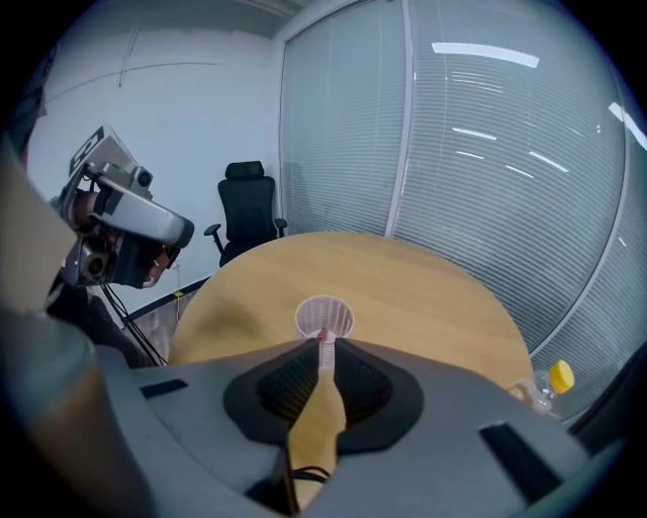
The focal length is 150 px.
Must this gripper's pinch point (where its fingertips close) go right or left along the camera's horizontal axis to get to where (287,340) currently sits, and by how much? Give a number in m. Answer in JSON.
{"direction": "left", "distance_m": 0.066}

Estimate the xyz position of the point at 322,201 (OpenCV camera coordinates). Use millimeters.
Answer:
(-16, -450, 1074)

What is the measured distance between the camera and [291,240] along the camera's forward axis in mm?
677

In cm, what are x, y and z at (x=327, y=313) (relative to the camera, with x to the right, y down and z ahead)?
(0.3, 8.8, 26.1)

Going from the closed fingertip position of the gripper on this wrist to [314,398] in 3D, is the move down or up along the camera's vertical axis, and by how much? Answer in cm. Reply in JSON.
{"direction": "down", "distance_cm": 15.4}

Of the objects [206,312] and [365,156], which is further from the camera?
[365,156]

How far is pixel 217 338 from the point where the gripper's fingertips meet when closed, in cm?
27.7

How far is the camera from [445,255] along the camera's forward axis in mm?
645

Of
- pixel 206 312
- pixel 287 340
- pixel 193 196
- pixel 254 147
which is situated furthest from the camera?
pixel 254 147

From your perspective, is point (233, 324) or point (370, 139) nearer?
point (233, 324)

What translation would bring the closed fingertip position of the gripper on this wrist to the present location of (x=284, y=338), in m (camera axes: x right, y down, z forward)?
(-0.073, 0.095, 0.171)

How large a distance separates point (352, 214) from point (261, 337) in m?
0.87

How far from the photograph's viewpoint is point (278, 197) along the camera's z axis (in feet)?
4.59

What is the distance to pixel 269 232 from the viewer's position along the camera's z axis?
55.99 inches

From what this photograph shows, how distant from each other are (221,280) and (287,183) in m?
1.15

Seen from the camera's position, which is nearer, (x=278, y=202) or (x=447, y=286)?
(x=447, y=286)

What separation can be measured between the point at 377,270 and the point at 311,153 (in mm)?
979

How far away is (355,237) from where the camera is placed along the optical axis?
0.76m

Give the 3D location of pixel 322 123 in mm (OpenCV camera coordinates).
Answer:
(-15, -922, 806)

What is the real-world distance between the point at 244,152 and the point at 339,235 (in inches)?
50.26

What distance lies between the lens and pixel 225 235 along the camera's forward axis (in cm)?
136.4

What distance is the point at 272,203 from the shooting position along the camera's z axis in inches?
56.23

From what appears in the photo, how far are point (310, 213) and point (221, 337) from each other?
1.10 metres

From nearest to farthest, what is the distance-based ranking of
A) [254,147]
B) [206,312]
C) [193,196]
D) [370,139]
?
1. [206,312]
2. [370,139]
3. [193,196]
4. [254,147]

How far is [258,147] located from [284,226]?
88.4 centimetres

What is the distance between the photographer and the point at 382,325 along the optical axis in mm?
315

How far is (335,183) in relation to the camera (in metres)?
0.94
